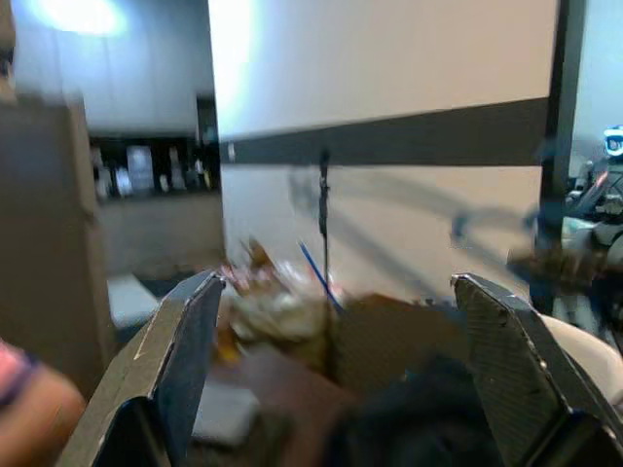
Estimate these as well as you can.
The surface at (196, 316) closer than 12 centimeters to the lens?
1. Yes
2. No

1

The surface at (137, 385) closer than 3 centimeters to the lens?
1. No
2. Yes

1

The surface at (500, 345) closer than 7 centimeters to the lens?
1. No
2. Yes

1

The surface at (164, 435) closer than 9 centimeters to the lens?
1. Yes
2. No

1

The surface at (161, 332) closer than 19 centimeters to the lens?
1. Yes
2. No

1

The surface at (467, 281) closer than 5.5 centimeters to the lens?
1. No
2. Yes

1

